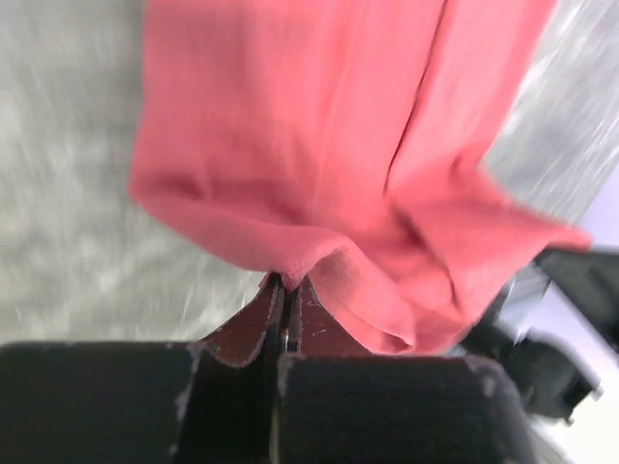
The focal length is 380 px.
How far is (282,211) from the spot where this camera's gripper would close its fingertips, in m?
0.077

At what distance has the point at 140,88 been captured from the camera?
0.159 metres

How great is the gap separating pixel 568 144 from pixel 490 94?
0.213 metres

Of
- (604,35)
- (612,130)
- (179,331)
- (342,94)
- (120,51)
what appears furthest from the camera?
(612,130)

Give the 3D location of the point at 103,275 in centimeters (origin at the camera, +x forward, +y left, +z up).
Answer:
(19.5, 10.6, -2.2)

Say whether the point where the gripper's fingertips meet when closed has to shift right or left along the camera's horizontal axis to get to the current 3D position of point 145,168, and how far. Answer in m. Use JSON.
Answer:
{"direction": "left", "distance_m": 0.069}

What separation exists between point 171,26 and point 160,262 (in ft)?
0.388

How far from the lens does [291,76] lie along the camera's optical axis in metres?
0.191

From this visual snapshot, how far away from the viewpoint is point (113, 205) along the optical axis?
0.585 ft

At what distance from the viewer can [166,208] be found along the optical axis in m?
0.181

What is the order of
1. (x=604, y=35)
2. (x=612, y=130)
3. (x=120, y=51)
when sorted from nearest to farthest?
(x=120, y=51) → (x=604, y=35) → (x=612, y=130)

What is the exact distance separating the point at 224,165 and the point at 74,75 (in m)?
0.073

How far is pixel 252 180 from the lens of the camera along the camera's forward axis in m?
0.205

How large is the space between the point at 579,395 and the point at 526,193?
224mm

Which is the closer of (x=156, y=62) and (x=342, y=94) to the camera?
(x=156, y=62)

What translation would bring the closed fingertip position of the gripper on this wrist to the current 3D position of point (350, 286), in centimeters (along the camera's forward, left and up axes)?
(3.1, -2.6, -0.7)

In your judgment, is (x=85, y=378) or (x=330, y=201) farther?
(x=330, y=201)

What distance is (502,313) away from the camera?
631 mm

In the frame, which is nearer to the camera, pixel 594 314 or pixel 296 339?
pixel 296 339

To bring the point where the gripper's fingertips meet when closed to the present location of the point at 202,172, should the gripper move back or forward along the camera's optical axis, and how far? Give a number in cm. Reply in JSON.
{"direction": "forward", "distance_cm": 3.8}

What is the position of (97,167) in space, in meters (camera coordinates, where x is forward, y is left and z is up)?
(0.166, 0.093, 0.029)

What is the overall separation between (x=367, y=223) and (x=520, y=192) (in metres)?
0.248

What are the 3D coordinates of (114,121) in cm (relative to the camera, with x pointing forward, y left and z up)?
(16.0, 8.2, 4.8)

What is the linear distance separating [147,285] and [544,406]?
0.415 m

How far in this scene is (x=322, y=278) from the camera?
172mm

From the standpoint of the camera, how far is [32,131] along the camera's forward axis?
0.479 feet

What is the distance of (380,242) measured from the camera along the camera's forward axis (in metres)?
0.275
